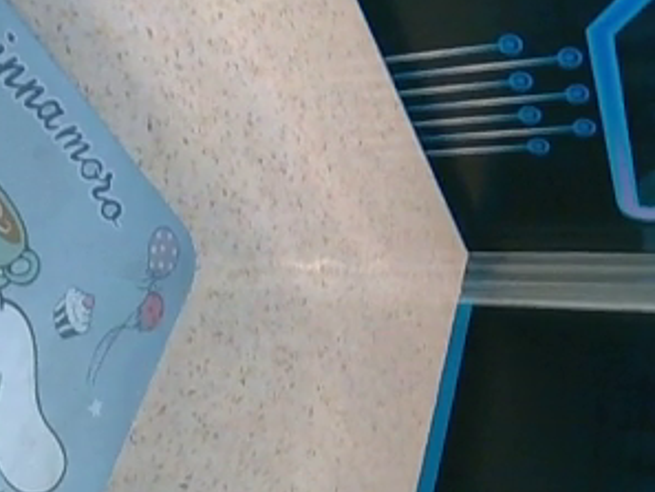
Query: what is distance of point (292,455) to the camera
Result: approximately 20.2 inches
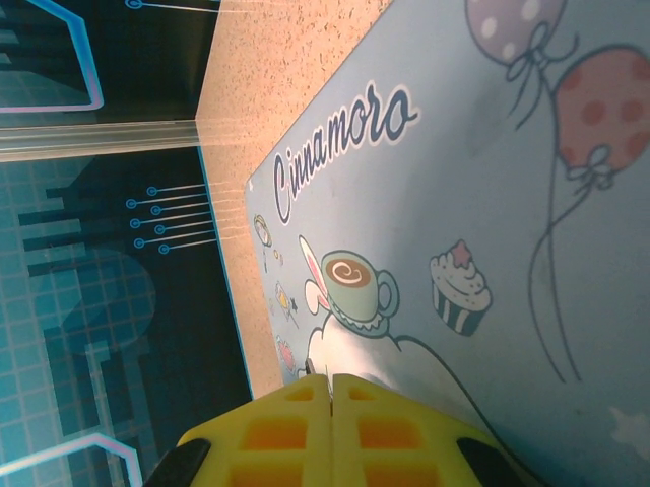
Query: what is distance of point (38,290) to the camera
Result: approximately 25.3 inches
